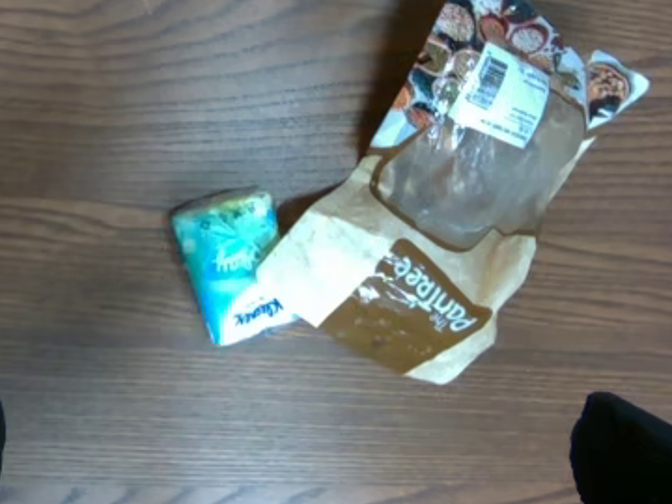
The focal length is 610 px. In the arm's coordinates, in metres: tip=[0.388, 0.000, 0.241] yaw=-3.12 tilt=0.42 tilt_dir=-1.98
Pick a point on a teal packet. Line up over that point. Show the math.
Teal packet: at (224, 226)
Spot straight below the gripper: (200, 238)
Offset right in the image ~ 0.011 m
Offset up in the image ~ 0.006 m
Image right, in the arm's axes = (cos(yaw), sin(yaw)) = (cos(-3.12), sin(-3.12)) = (-1.000, -0.022)
Image up, in the arm's axes = (-sin(yaw), cos(yaw)) = (0.022, -1.000)
Move = offset right * image right + offset up * image up = 0.011 * (-1.000, -0.022) + 0.006 * (0.022, -1.000) = (-0.011, -0.006) m
New position = tip + move = (0.388, 0.000) + (-0.011, -0.006) = (0.377, -0.006) m
Length of the move = sqrt((-0.011)**2 + (-0.006)**2) = 0.013 m
Lined up to begin with (within 0.02 m)? 0.013 < 0.02, so yes
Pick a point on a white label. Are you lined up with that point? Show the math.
White label: at (497, 107)
Spot straight below the gripper: (200, 238)
Offset right in the image ~ 0.140 m
Offset up in the image ~ 0.067 m
Image right, in the arm's axes = (cos(yaw), sin(yaw)) = (cos(-3.12), sin(-3.12)) = (-1.000, -0.022)
Image up, in the arm's axes = (-sin(yaw), cos(yaw)) = (0.022, -1.000)
Move = offset right * image right + offset up * image up = 0.140 * (-1.000, -0.022) + 0.067 * (0.022, -1.000) = (-0.139, -0.070) m
New position = tip + move = (0.388, 0.000) + (-0.139, -0.070) = (0.249, -0.070) m
Length of the move = sqrt((-0.139)**2 + (-0.070)**2) = 0.156 m
Lined up (within 0.02 m)? 0.156 >= 0.02, so no
